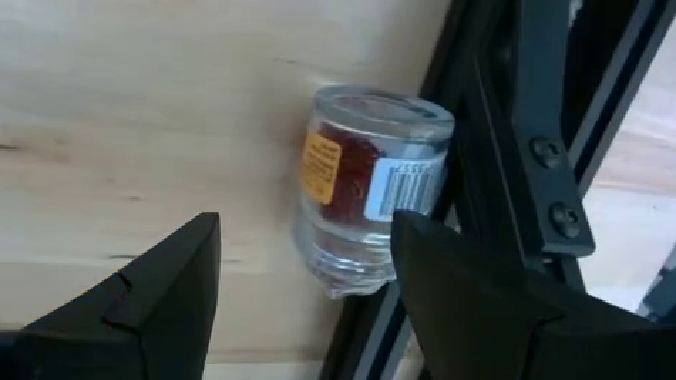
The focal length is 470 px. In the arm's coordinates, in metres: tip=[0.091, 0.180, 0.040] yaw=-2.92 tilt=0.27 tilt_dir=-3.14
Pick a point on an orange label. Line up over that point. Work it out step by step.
Orange label: pixel (320, 168)
Spot straight below the gripper: (263, 151)
Error right in the image ≈ 0.013 m
Error up in the image ≈ 0.002 m
Image right, in the arm's axes = (cos(yaw), sin(yaw)) = (cos(-2.92), sin(-2.92)) = (-0.976, -0.220)
Image up, in the arm's axes = (-sin(yaw), cos(yaw)) = (0.220, -0.976)
Move = error right × image right + error up × image up = 0.013 × (-0.976, -0.220) + 0.002 × (0.220, -0.976) = (-0.012, -0.005) m
New position = tip + move = (0.091, 0.180) + (-0.012, -0.005) = (0.079, 0.175) m
Distance to move = √((-0.012)² + (-0.005)²) = 0.013 m
Lined up to begin with (within 0.02 m)? 0.013 < 0.02, so yes
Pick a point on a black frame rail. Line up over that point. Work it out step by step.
Black frame rail: pixel (518, 118)
Spot straight below the gripper: (263, 151)
Error right in the image ≈ 0.067 m
Error up in the image ≈ 0.019 m
Image right, in the arm's axes = (cos(yaw), sin(yaw)) = (cos(-2.92), sin(-2.92)) = (-0.976, -0.220)
Image up, in the arm's axes = (-sin(yaw), cos(yaw)) = (0.220, -0.976)
Move = error right × image right + error up × image up = 0.067 × (-0.976, -0.220) + 0.019 × (0.220, -0.976) = (-0.061, -0.033) m
New position = tip + move = (0.091, 0.180) + (-0.061, -0.033) = (0.030, 0.147) m
Distance to move = √((-0.061)² + (-0.033)²) = 0.069 m
Lined up to begin with (within 0.02 m)? 0.069 ≥ 0.02, so no
